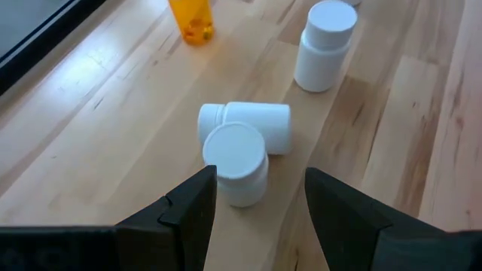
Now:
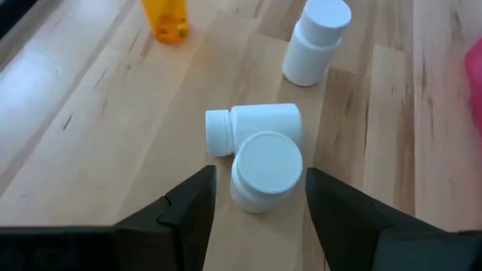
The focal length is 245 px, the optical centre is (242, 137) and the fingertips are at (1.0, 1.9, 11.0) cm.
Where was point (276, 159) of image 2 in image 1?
[240, 148]
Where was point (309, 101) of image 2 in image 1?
[315, 107]
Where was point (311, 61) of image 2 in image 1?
[315, 65]
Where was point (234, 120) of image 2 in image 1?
[225, 114]
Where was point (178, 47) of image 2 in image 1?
[200, 48]
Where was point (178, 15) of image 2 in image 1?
[207, 19]
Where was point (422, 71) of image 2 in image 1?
[458, 87]
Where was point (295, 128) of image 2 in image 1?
[284, 128]
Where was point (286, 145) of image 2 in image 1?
[251, 136]
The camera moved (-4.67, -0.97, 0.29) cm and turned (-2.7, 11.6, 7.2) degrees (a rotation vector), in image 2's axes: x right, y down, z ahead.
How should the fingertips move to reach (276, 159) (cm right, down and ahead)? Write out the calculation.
Same point in image 1: (240, 148)
Lens distortion: small
Without the rotation = (240, 148) rotated by (2.7, -11.6, -7.2) degrees = (190, 140)
Disparity in x = 190 - 276 = -86 px
Pixels from centre = 190 - 242 = -52 px
Depth = (focal length * move right - pixels from centre * move ahead) / disparity = (245 * (-4.67) - (-52) * 0.29) / (-86) = (-1144.15 - (-15.08)) / (-86) = -1129.07 / (-86) = 13.1 cm
Right of the camera = (x - centre x) * depth / focal length = (276 - 242) * 13.1 / 245 = 1.8 cm
Down from the camera = (y - centre y) * depth / focal length = (159 - 137) * 13.1 / 245 = 1.2 cm
From the fingertips = (right, down, depth) - fingertips = (1.8, 1.2, 13.1) - (1.0, 1.9, 11.0) = (0.8, -0.7, 2.1) cm
Between the fingers? no
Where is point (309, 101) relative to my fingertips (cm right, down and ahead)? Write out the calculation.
Same point in image 1: (315, 107)
Lens distortion: small
Without the rotation = (315, 107) rotated by (2.7, -11.6, -7.2) degrees = (259, 91)
Disparity in x = 259 - 309 = -50 px
Pixels from centre = 259 - 242 = 17 px
Depth = (focal length * move right - pixels from centre * move ahead) / disparity = (245 * (-4.67) - 17 * 0.29) / (-50) = (-1144.15 - 4.93) / (-50) = -1149.08 / (-50) = 23.0 cm
Right of the camera = (x - centre x) * depth / focal length = (309 - 242) * 23.0 / 245 = 6.3 cm
Down from the camera = (y - centre y) * depth / focal length = (101 - 137) * 23.0 / 245 = -3.4 cm
From the fingertips = (right, down, depth) - fingertips = (6.3, -3.4, 23.0) - (1.0, 1.9, 11.0) = (5.3, -5.3, 12.0) cm
Between the fingers? no
